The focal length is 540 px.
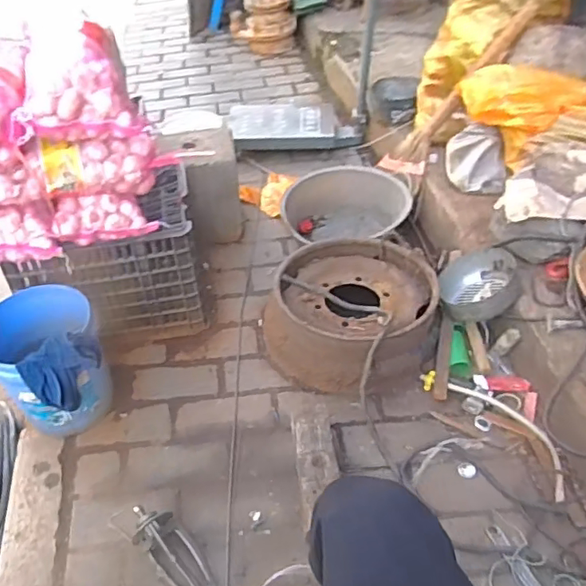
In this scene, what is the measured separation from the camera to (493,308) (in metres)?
1.443

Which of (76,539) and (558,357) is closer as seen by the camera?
(76,539)

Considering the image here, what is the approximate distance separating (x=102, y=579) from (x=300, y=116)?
197.2 cm

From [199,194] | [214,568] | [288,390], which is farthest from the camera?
[199,194]

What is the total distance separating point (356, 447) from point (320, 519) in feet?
2.214

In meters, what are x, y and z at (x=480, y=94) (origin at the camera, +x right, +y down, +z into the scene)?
(0.474, -0.495, 1.670)

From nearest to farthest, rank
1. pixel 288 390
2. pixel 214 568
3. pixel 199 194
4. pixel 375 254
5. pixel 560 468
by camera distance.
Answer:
pixel 214 568 < pixel 560 468 < pixel 288 390 < pixel 375 254 < pixel 199 194

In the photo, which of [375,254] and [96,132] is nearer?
[96,132]

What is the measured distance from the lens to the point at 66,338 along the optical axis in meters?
1.061

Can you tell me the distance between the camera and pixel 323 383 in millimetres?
1352

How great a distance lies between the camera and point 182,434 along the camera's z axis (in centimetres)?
124.2

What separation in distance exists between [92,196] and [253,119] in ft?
4.226

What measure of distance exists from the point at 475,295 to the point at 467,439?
41.4 cm

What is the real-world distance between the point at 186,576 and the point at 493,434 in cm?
75.9

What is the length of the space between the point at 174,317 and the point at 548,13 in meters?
1.402

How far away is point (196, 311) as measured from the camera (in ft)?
4.909

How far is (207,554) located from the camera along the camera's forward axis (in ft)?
3.289

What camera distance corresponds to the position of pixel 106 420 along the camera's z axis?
1.283 metres

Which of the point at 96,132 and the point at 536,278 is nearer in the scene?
the point at 96,132

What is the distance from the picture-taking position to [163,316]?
4.852 ft

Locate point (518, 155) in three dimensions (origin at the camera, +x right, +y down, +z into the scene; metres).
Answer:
(0.597, -0.345, 1.706)

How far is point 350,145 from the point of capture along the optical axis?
2.379 m

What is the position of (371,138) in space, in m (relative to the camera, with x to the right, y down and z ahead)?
(0.278, -0.566, 2.359)
